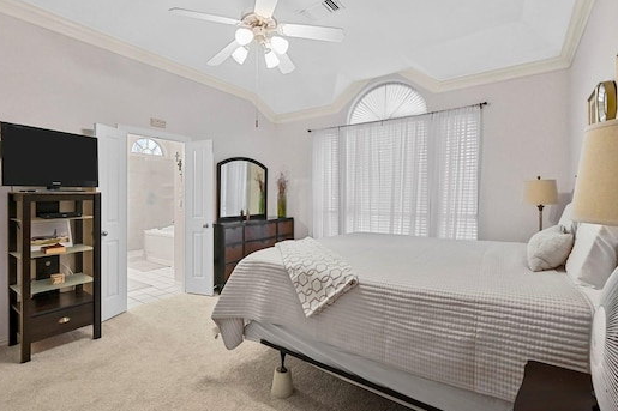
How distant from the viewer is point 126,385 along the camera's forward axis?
201cm

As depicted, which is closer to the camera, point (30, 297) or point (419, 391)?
point (419, 391)

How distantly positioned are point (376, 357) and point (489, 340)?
19.6 inches

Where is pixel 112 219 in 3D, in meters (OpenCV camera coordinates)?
(-1.98, 0.14, 3.10)

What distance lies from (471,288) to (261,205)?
3729 mm

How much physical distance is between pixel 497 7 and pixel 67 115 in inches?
155

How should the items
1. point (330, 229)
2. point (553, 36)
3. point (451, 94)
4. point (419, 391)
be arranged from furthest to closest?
point (330, 229)
point (451, 94)
point (553, 36)
point (419, 391)

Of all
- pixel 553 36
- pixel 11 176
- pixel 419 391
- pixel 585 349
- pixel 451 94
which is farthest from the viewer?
pixel 451 94

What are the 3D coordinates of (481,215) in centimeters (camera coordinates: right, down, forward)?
(194, 10, 372)

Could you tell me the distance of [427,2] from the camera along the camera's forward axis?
2.68m

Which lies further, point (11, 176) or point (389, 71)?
point (389, 71)

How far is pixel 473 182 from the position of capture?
12.2ft

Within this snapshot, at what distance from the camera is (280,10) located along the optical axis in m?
2.72

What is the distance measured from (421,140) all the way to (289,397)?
319 cm

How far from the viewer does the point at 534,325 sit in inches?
50.0

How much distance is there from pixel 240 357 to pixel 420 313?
1499 millimetres

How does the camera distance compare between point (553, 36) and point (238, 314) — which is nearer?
point (238, 314)

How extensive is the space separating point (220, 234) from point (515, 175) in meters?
3.42

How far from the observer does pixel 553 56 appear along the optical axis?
10.7ft

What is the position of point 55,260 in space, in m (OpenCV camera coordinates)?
(-2.26, 0.49, 2.74)

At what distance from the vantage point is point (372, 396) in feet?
6.45

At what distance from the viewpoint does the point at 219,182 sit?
430 centimetres

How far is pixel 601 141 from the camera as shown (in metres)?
0.78
